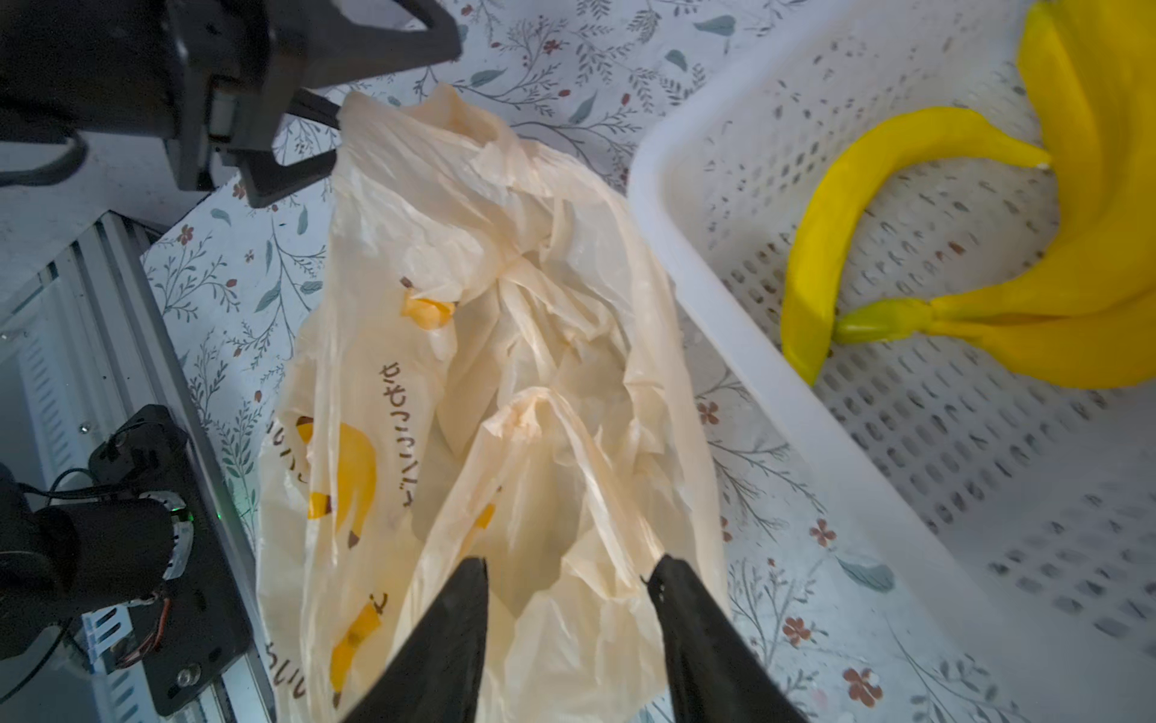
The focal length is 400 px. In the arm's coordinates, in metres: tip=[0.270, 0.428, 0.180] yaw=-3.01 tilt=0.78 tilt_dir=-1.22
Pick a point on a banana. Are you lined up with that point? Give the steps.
Banana: at (929, 134)
Where the gripper would land if lowered straight down: (612, 543)
Offset right in the picture ≈ 0.177 m
Offset up in the picture ≈ 0.199 m
Picture right, in the arm's axes = (cos(yaw), sin(yaw)) = (cos(-3.01), sin(-3.01)) = (-0.991, -0.131)
Picture up, in the arm's axes = (-sin(yaw), cos(yaw)) = (0.131, -0.991)
Move = offset right * picture right + offset up * picture up = 0.177 * (-0.991, -0.131) + 0.199 * (0.131, -0.991) = (-0.149, -0.220) m
Goal = tip + move = (0.270, 0.428) + (-0.149, -0.220) = (0.121, 0.208) m
Length of the move = sqrt((-0.149)^2 + (-0.220)^2) = 0.266 m
Lined up (within 0.02 m)? 0.266 >= 0.02, so no
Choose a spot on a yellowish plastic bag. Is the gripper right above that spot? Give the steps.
Yellowish plastic bag: at (459, 252)
Where the gripper would land if lowered straight down: (612, 543)
Offset right in the picture ≈ -0.075 m
Offset up in the picture ≈ 0.126 m
Picture right, in the arm's axes = (cos(yaw), sin(yaw)) = (cos(-3.01), sin(-3.01)) = (-0.991, -0.131)
Picture up, in the arm's axes = (-sin(yaw), cos(yaw)) = (0.131, -0.991)
Move = offset right * picture right + offset up * picture up = -0.075 * (-0.991, -0.131) + 0.126 * (0.131, -0.991) = (0.091, -0.115) m
Goal = tip + move = (0.270, 0.428) + (0.091, -0.115) = (0.361, 0.313) m
Length of the move = sqrt(0.091^2 + (-0.115)^2) = 0.147 m
Lined up (within 0.02 m)? 0.147 >= 0.02, so no
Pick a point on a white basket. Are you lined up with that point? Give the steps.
White basket: at (1009, 520)
Where the gripper would land if lowered straight down: (612, 543)
Offset right in the picture ≈ 0.196 m
Offset up in the picture ≈ 0.006 m
Picture right, in the arm's axes = (cos(yaw), sin(yaw)) = (cos(-3.01), sin(-3.01)) = (-0.991, -0.131)
Picture up, in the arm's axes = (-sin(yaw), cos(yaw)) = (0.131, -0.991)
Move = offset right * picture right + offset up * picture up = 0.196 * (-0.991, -0.131) + 0.006 * (0.131, -0.991) = (-0.193, -0.032) m
Goal = tip + move = (0.270, 0.428) + (-0.193, -0.032) = (0.077, 0.396) m
Length of the move = sqrt((-0.193)^2 + (-0.032)^2) = 0.196 m
Lined up (within 0.02 m)? 0.196 >= 0.02, so no
